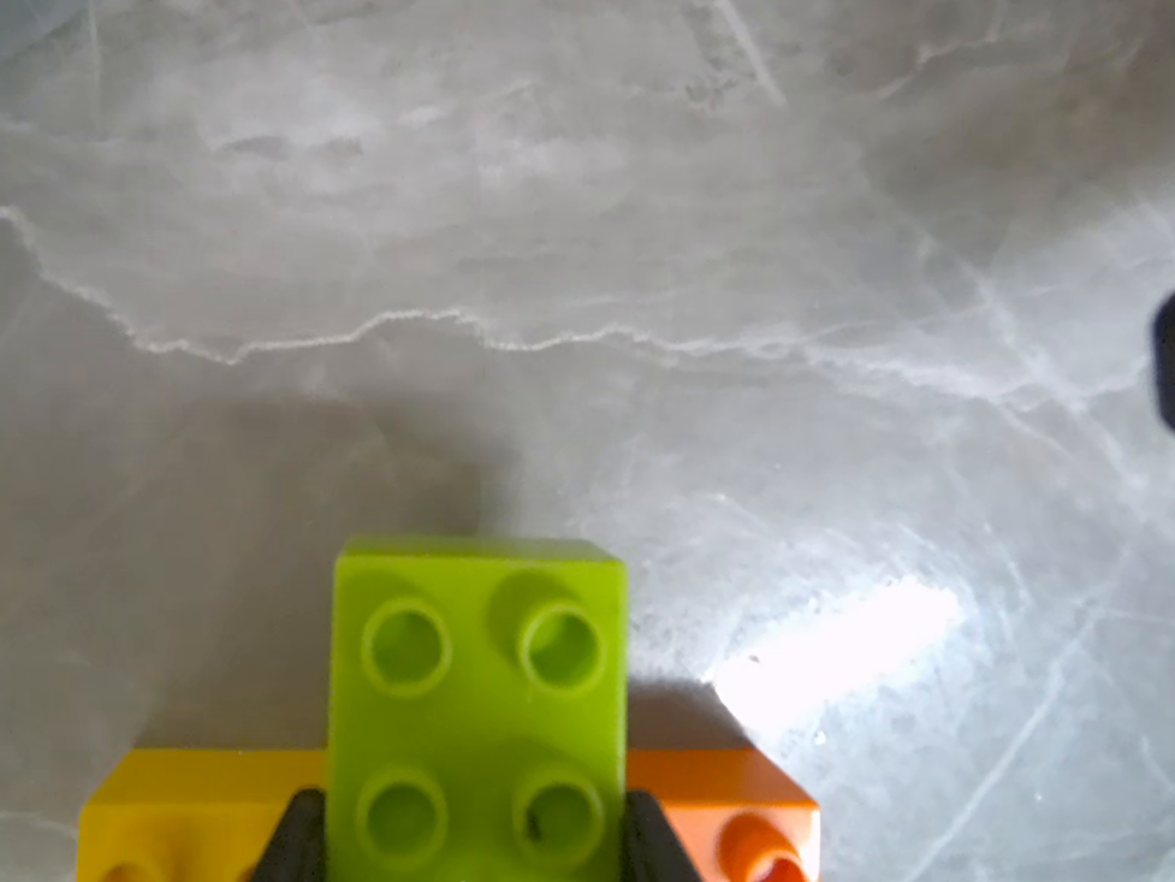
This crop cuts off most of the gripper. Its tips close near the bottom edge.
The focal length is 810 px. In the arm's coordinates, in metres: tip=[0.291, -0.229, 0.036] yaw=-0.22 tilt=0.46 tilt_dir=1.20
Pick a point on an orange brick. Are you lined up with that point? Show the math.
Orange brick: pixel (775, 878)
Spot straight below the gripper: (468, 842)
Offset right in the picture ≈ 0.041 m
Offset up in the picture ≈ -0.011 m
Picture right, in the arm's axes = (cos(yaw), sin(yaw)) = (cos(-0.22), sin(-0.22)) = (0.976, -0.218)
Picture up, in the arm's axes = (-sin(yaw), cos(yaw)) = (0.218, 0.976)
Move = offset right × picture right + offset up × picture up = 0.041 × (0.976, -0.218) + (-0.011) × (0.218, 0.976) = (0.038, -0.020) m
Goal = tip + move = (0.291, -0.229) + (0.038, -0.020) = (0.329, -0.249) m
Length of the move = √(0.038² + (-0.020)²) = 0.043 m
Lined up (within 0.02 m)? 0.043 ≥ 0.02, so no
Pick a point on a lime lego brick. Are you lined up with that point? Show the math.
Lime lego brick: pixel (475, 675)
Spot straight below the gripper: (468, 842)
Offset right in the picture ≈ 0.000 m
Offset up in the picture ≈ 0.023 m
Picture right, in the arm's axes = (cos(yaw), sin(yaw)) = (cos(-0.22), sin(-0.22)) = (0.976, -0.218)
Picture up, in the arm's axes = (-sin(yaw), cos(yaw)) = (0.218, 0.976)
Move = offset right × picture right + offset up × picture up = 0.000 × (0.976, -0.218) + 0.023 × (0.218, 0.976) = (0.005, 0.022) m
Goal = tip + move = (0.291, -0.229) + (0.005, 0.022) = (0.296, -0.207) m
Length of the move = √(0.005² + 0.022²) = 0.023 m
Lined up (within 0.02 m)? 0.023 ≥ 0.02, so no
